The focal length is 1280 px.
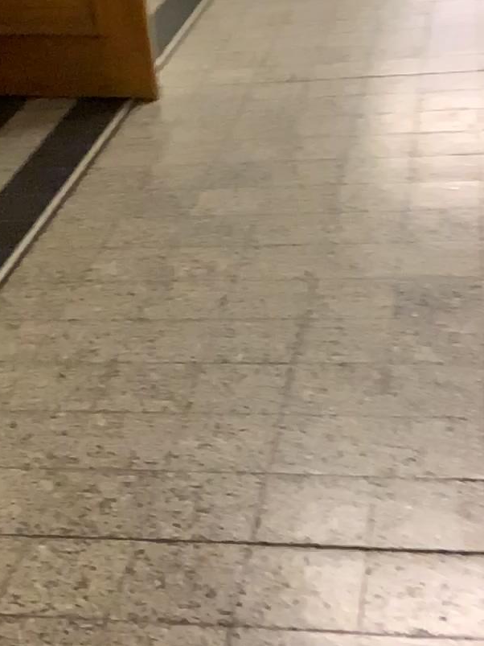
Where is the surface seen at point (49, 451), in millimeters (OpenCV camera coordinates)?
(-383, 254, 2573)

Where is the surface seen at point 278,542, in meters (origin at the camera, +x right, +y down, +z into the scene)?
(0.06, 0.37, 2.26)

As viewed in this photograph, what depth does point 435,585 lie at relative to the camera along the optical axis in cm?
212

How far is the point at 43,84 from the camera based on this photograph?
468cm

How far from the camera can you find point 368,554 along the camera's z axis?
7.23 ft

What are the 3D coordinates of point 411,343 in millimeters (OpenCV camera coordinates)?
(365, 42, 2814)

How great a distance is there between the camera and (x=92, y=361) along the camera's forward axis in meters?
2.87

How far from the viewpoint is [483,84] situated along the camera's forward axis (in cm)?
427

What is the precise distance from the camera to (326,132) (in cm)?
403

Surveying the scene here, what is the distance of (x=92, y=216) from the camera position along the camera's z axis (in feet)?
11.9

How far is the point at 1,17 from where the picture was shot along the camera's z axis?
4.59 metres

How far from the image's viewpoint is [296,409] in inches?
103
